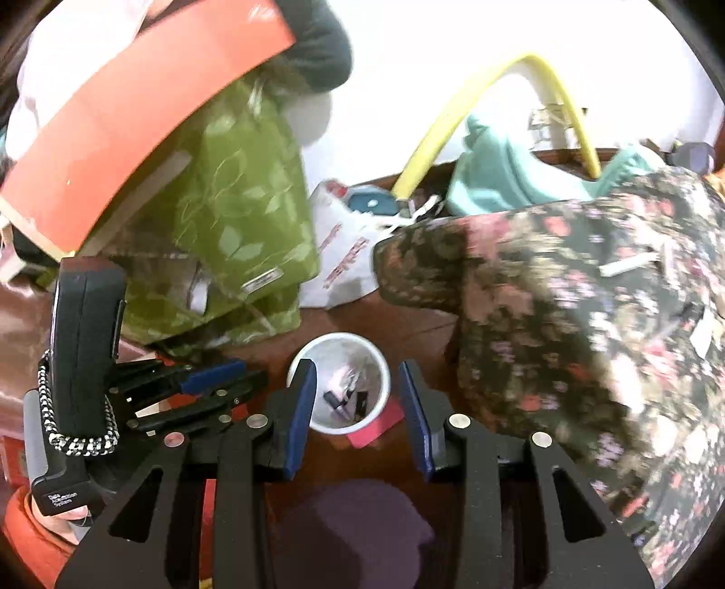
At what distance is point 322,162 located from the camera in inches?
29.45

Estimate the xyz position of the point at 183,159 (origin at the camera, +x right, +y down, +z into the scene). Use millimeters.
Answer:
(-158, -130, 200)

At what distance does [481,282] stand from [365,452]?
52.2 centimetres

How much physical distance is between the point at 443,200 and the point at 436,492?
0.825 metres

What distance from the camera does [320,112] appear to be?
0.600m

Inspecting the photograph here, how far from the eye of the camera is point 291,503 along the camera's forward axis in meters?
0.559

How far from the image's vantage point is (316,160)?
0.735 m

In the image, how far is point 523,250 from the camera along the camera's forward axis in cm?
19.4

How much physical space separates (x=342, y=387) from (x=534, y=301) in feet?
1.744

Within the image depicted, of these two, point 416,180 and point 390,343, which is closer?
point 390,343

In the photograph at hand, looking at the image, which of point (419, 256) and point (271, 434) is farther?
point (419, 256)

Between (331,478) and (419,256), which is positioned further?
(331,478)

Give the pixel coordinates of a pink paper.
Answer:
[376, 426]

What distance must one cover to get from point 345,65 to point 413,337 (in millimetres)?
641

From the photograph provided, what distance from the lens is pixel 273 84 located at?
44.9 centimetres

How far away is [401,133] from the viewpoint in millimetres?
699

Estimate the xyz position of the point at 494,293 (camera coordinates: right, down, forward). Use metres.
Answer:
(0.124, -0.005, 0.225)

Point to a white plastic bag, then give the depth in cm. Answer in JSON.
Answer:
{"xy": [344, 254], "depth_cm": 63.9}

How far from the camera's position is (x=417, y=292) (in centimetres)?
37.5
